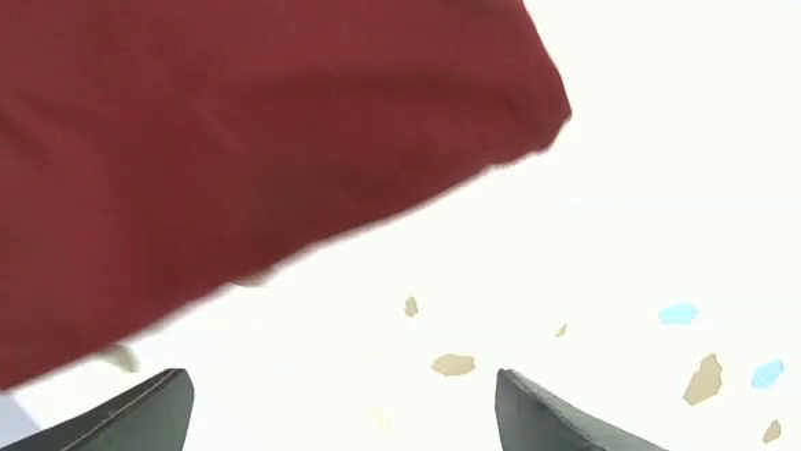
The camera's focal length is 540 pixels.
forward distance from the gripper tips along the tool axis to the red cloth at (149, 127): 3.7 inches
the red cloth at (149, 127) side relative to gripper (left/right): left
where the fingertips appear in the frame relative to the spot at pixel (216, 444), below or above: above
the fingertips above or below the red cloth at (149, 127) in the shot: below
